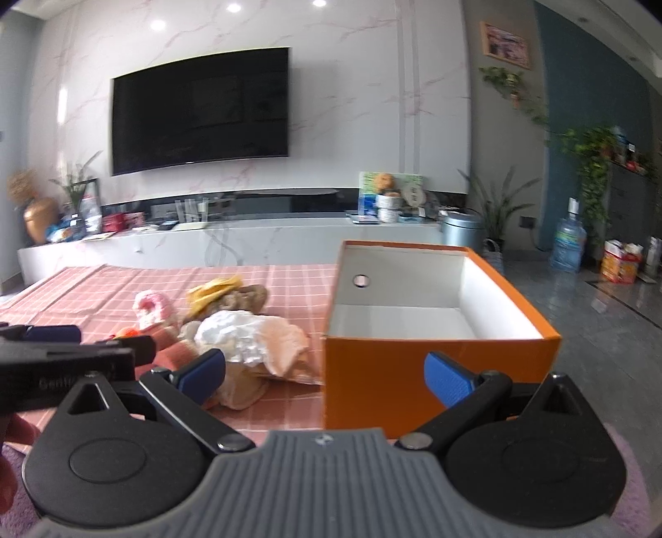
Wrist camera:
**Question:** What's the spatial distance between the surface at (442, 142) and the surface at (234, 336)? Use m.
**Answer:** approx 1.99 meters

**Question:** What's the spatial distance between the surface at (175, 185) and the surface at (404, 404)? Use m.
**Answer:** approx 2.00 meters

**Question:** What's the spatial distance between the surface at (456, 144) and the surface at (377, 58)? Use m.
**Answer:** approx 0.77 meters

